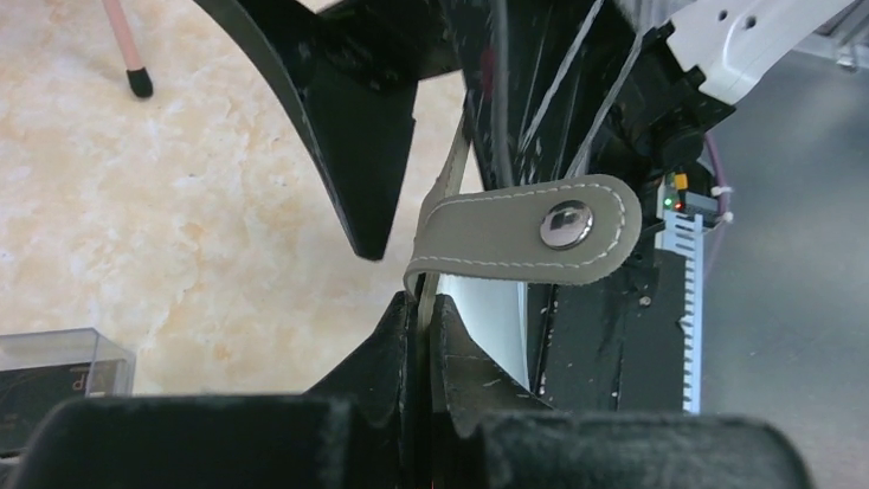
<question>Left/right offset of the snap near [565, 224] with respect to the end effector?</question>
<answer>25 millimeters to the right, more or less.</answer>
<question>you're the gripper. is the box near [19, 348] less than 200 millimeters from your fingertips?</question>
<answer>No.</answer>
